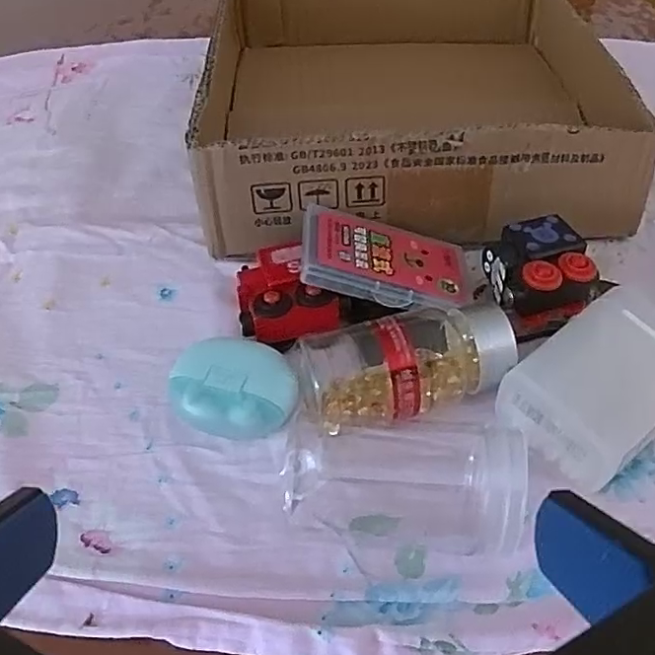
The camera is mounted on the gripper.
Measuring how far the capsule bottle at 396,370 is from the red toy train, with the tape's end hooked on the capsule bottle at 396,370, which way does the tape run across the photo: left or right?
left
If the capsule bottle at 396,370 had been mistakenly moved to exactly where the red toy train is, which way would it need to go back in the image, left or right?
right
